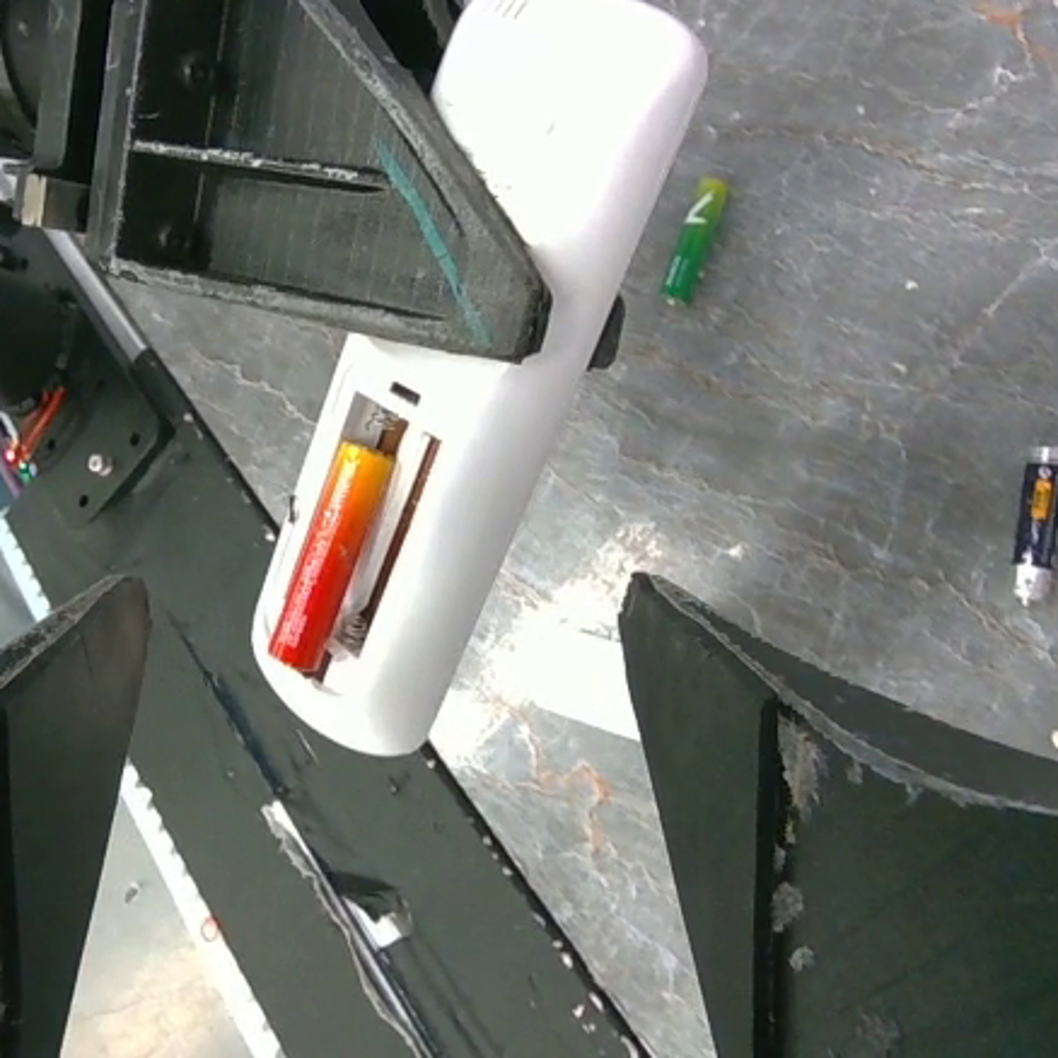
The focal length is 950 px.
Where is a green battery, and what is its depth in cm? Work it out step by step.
Position in the image: (701, 223)
Endpoints: (673, 304), (716, 180)
Apparent size = sqrt((716 - 673)**2 + (304 - 180)**2) = 131 px
Actual size ~ 4.4 cm
Distance = focal length * actual size / apparent size = 950 * 4.4 / 131 = 31.9 cm
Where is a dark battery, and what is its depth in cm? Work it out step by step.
Position in the image: (1044, 477)
Endpoints: (1029, 605), (1048, 447)
Apparent size = sqrt((1048 - 1029)**2 + (605 - 447)**2) = 159 px
Actual size ~ 4.3 cm
Distance = focal length * actual size / apparent size = 950 * 4.3 / 159 = 25.7 cm
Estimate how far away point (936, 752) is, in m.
0.08
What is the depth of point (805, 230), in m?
0.30
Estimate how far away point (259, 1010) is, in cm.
35.1
